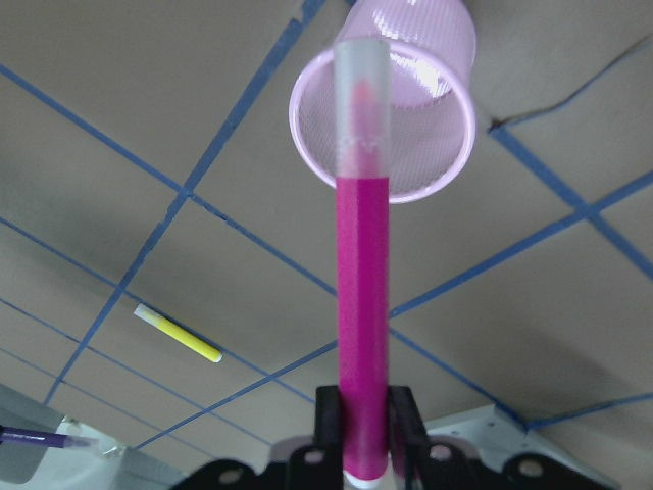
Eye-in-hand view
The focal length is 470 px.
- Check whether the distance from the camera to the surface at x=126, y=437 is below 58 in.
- yes
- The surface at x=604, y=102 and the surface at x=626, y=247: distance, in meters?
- 0.127 m or so.
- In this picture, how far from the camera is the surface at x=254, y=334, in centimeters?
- Looks like 60.3 cm.
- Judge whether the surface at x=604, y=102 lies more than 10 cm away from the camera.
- yes
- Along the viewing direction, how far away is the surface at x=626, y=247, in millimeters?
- Maybe 357 mm.
